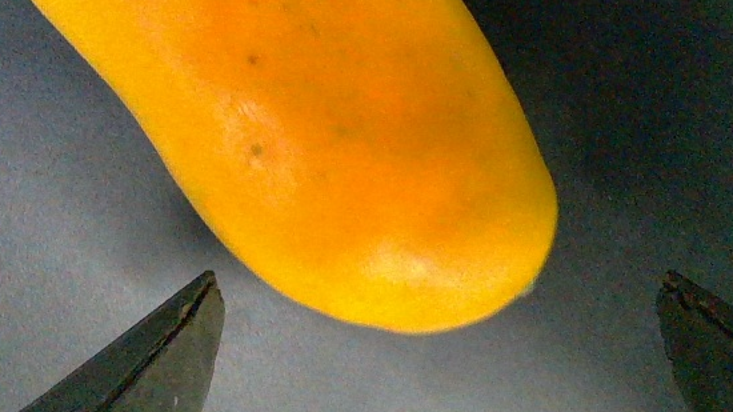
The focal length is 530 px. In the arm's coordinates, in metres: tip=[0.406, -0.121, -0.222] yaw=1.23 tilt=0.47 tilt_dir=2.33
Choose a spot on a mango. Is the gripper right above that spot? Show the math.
Mango: at (280, 80)
Spot straight below the gripper: (427, 285)
Gap right in the picture ≈ -0.028 m
Gap up in the picture ≈ 0.037 m
Picture right, in the arm's axes = (cos(yaw), sin(yaw)) = (cos(1.23), sin(1.23)) = (0.334, 0.942)
Picture up, in the arm's axes = (-sin(yaw), cos(yaw)) = (-0.942, 0.334)
Move = gap right × picture right + gap up × picture up = -0.028 × (0.334, 0.942) + 0.037 × (-0.942, 0.334) = (-0.044, -0.014) m
New position = tip + move = (0.406, -0.121) + (-0.044, -0.014) = (0.362, -0.135) m
Length of the move = √((-0.044)² + (-0.014)²) = 0.046 m
Lined up (within 0.02 m)? 0.046 ≥ 0.02, so no
